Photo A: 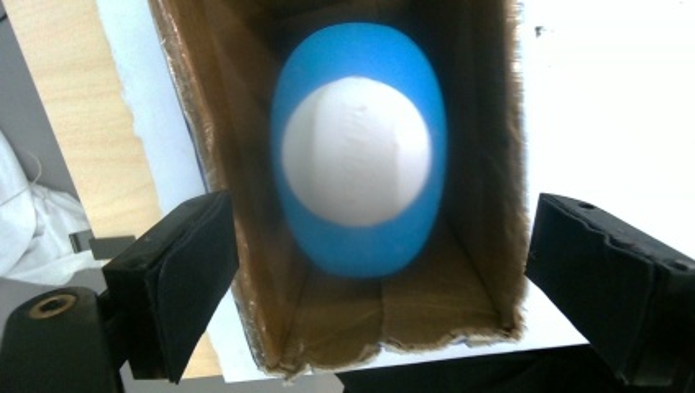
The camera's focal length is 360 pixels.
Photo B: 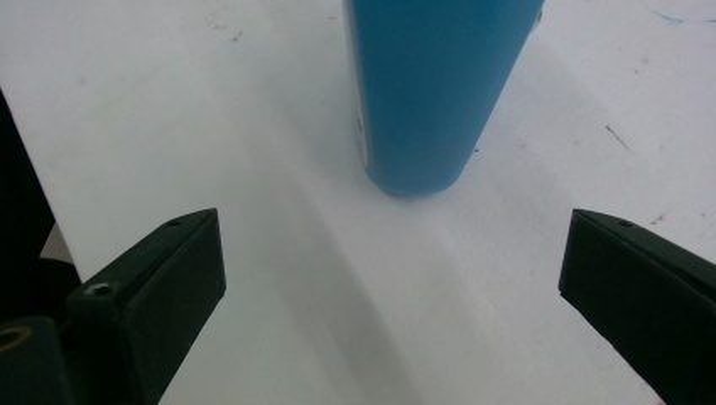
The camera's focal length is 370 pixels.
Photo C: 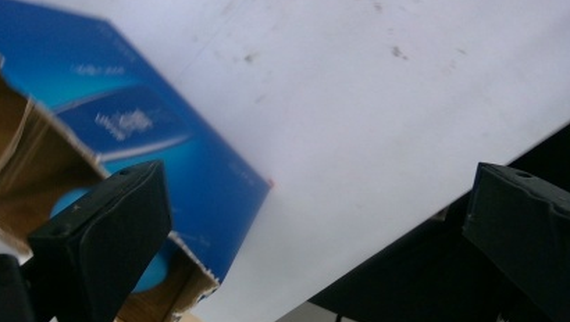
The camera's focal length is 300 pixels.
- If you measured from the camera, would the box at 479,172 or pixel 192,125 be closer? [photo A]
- Pixel 192,125.
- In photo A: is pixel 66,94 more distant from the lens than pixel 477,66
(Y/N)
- Y.
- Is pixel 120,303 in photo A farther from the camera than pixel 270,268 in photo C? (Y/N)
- N.
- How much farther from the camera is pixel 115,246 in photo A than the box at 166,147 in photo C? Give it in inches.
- 3 inches.
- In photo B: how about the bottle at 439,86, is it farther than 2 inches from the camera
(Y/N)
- Y.
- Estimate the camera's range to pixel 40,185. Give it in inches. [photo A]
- 39 inches.
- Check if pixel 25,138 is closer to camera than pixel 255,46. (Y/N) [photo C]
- Y.
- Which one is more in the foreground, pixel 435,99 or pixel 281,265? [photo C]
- Pixel 435,99.
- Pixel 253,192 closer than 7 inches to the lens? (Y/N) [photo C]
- N.
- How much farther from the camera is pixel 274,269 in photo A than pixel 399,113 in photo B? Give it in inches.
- 2 inches.
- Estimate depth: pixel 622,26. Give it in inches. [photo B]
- 7 inches.
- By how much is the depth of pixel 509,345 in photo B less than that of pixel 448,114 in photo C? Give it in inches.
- 6 inches.
